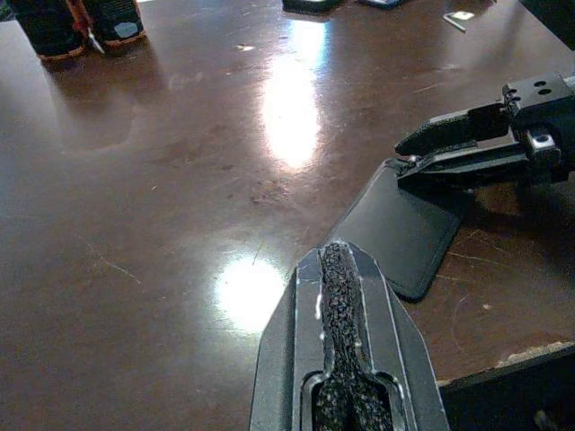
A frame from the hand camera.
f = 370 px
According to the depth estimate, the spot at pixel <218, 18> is 514 millimeters from the camera.
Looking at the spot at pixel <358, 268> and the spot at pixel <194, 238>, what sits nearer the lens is the spot at pixel <358, 268>.
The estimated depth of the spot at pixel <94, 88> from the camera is 392 millimeters.
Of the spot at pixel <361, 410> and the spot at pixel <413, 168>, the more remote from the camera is the spot at pixel <413, 168>.
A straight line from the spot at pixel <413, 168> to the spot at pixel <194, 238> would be 146 millimeters long.
